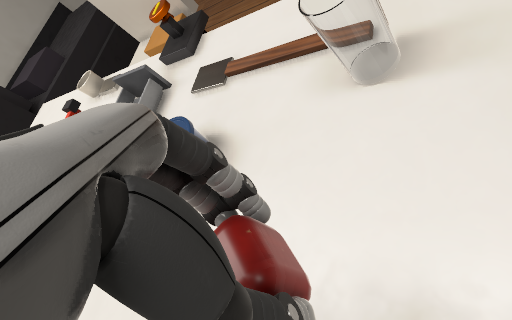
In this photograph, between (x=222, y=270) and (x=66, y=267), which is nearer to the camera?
(x=66, y=267)

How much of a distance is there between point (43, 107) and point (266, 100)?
4.021 feet

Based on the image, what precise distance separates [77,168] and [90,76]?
1.025 m

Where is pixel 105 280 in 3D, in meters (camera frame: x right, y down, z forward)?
(-0.035, 0.028, 0.080)

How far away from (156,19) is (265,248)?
68.4 centimetres

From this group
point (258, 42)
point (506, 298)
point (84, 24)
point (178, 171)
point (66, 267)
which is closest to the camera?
point (66, 267)

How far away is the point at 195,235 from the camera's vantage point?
8.8 cm

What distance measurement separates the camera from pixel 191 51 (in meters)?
0.722

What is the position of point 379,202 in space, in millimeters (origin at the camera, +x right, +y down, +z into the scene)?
(119, 41, 330)

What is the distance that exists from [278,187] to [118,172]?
1.096ft

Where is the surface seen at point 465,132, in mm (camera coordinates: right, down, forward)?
(190, -25, 309)

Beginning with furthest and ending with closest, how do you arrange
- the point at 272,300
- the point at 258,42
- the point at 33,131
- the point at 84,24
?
the point at 84,24 → the point at 258,42 → the point at 272,300 → the point at 33,131

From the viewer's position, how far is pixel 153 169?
11.5 cm

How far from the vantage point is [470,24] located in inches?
13.98

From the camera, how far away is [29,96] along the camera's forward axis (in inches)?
103.53

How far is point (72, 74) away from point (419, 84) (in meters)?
2.685

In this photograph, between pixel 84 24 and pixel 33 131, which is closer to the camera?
pixel 33 131

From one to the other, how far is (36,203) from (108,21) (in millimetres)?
3110

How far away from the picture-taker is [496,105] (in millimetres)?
303

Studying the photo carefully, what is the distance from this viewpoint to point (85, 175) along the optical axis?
0.076m

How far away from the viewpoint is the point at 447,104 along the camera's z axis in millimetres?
332

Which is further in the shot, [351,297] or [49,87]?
[49,87]

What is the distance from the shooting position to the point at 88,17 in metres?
2.712
